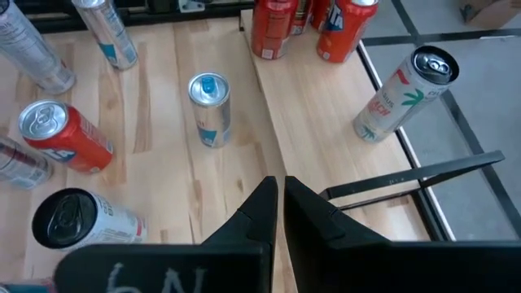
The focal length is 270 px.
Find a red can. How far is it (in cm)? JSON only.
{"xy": [60, 133], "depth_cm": 30.6}
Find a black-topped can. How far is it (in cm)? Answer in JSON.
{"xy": [426, 74], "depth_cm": 28.6}
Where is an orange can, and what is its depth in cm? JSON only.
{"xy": [273, 11], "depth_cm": 37.0}
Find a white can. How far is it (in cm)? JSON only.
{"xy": [78, 220], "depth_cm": 23.8}
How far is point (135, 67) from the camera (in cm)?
49.1
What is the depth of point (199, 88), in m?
0.331
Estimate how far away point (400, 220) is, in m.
0.418
